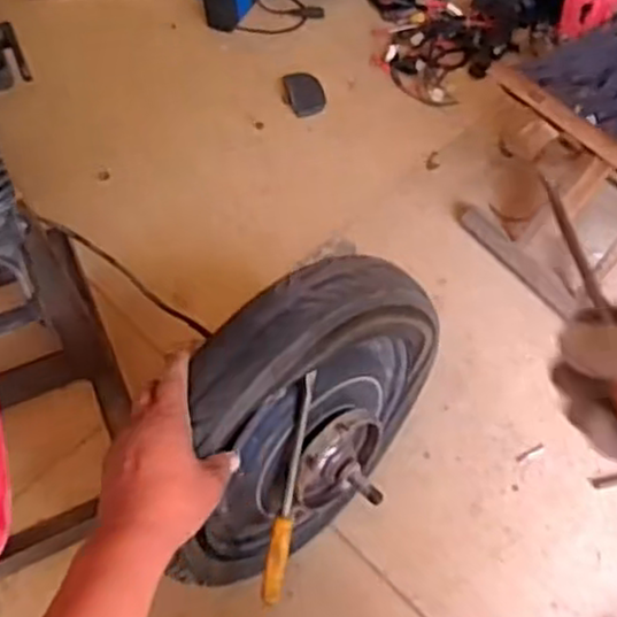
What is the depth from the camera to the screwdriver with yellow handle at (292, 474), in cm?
73.7
